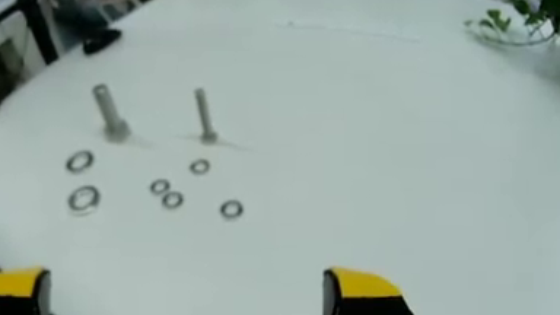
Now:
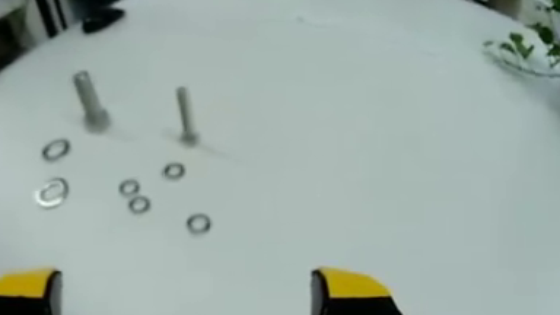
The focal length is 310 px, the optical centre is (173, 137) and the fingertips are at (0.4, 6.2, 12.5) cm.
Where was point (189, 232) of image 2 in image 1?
[223, 218]
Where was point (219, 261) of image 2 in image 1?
[254, 246]
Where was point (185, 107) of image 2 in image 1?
[204, 107]
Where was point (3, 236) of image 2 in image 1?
[39, 247]
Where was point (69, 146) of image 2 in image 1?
[92, 157]
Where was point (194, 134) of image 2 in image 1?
[213, 133]
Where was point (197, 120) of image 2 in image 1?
[213, 120]
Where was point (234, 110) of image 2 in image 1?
[245, 108]
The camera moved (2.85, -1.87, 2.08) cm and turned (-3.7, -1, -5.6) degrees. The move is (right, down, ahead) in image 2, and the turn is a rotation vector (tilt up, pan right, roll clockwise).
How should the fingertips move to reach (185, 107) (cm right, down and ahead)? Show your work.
Same point in image 1: (204, 107)
Lens distortion: small
Corrected for the turn = (204, 107) rotated by (3.7, 1, 5.6) degrees = (214, 90)
Parallax in x = 214 - 185 = 29 px
Pixels from centre = 214 - 173 = 41 px
Depth = (focal length · move right - pixels from centre · move ahead) / parallax = (310 · 2.85 - 41 · 2.08) / 29 = (883.5 - 85.28) / 29 = 798.22 / 29 = 27.5 cm
Right of the camera = (x - centre x) · depth / focal length = (185 - 173) · 27.5 / 310 = 1.1 cm
Down from the camera = (y - centre y) · depth / focal length = (107 - 137) · 27.5 / 310 = -2.7 cm
From the fingertips = (right, down, depth) - fingertips = (1.1, -2.7, 27.5) - (0.4, 6.2, 12.5) = (0.7, -8.9, 15.0) cm
Is that point where the fingertips would close? no
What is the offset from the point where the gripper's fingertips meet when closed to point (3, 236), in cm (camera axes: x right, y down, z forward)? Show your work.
Same point in image 1: (39, 247)
Lens distortion: too large to triangulate
Estimated depth ≈ 24.8 cm
Right of the camera ≈ -15.9 cm
Down from the camera ≈ 9.3 cm
From the fingertips = (right, down, depth) - fingertips = (-15.9, 9.3, 24.8) - (0.4, 6.2, 12.5) = (-16.3, 3.1, 12.3) cm
Is that point where the fingertips would close? no
